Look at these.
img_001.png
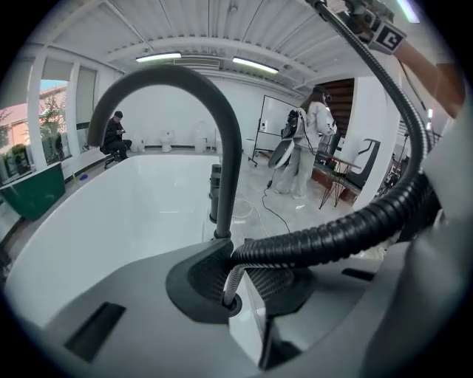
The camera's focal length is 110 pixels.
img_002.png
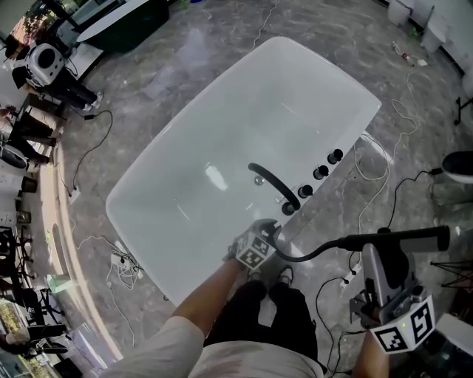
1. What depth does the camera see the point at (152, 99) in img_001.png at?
The range from the camera to the point at (152, 99) in img_001.png is 8.5 ft.
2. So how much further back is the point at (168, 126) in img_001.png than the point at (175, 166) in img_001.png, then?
With the point at (175, 166) in img_001.png set to zero depth, the point at (168, 126) in img_001.png sits at 7.7 ft.
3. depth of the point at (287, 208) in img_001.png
The depth of the point at (287, 208) in img_001.png is 4.6 ft.
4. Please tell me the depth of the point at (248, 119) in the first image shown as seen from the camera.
The distance between the lens and the point at (248, 119) in the first image shown is 12.0 ft.
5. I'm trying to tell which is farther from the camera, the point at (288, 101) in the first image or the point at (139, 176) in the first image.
Between the point at (288, 101) in the first image and the point at (139, 176) in the first image, the one lying at greater depth is the point at (288, 101) in the first image.
